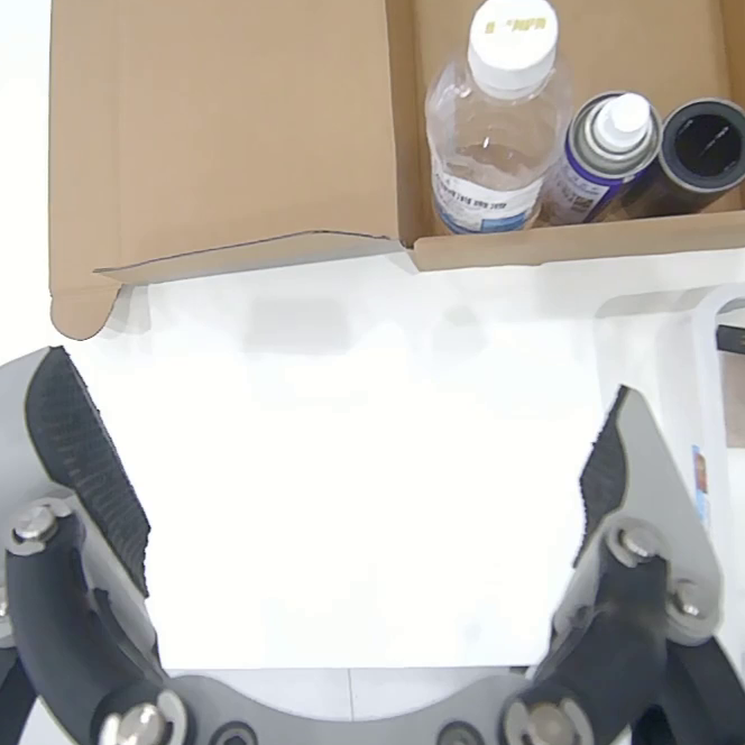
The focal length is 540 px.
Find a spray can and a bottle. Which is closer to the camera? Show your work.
Spray can: at (610, 145), depth ~ 24.8 cm
Bottle: at (496, 108), depth ~ 21.1 cm
Compare the depths: 21.1 < 24.8
Closer to the camera: bottle
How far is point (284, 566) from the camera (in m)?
0.385
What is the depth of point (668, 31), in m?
0.338
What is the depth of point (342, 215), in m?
0.317
